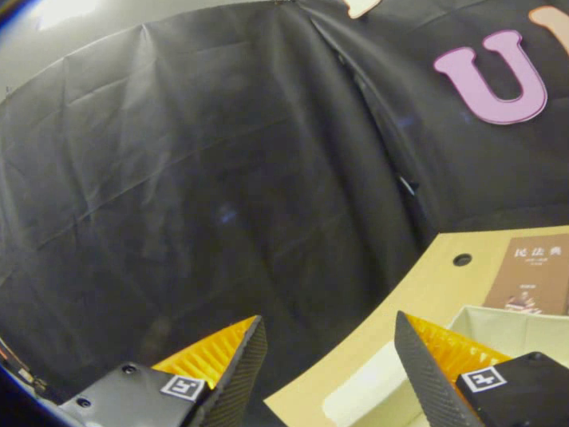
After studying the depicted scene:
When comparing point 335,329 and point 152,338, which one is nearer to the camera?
point 152,338

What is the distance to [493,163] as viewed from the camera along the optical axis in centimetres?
61.7

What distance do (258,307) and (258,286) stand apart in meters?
0.069

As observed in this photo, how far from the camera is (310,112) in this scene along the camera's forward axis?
0.826 metres

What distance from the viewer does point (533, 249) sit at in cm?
37.8

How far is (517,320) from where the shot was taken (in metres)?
0.195

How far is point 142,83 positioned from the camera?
0.659 meters

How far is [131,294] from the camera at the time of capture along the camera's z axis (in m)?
0.582

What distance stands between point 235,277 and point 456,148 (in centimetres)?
83.0

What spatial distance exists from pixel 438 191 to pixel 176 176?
867 mm

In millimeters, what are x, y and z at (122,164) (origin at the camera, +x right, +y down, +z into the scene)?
(-463, -154, 625)

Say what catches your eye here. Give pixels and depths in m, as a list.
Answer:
- table (428, 291): 0.562 m

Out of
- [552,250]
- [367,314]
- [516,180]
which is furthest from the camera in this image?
[367,314]

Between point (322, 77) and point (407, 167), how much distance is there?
501mm

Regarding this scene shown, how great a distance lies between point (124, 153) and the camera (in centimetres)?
63.0

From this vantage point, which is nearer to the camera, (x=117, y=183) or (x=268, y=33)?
(x=117, y=183)

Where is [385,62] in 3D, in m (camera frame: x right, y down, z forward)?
(0.331, -0.631, 0.745)

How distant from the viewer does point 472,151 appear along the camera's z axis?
66.6cm
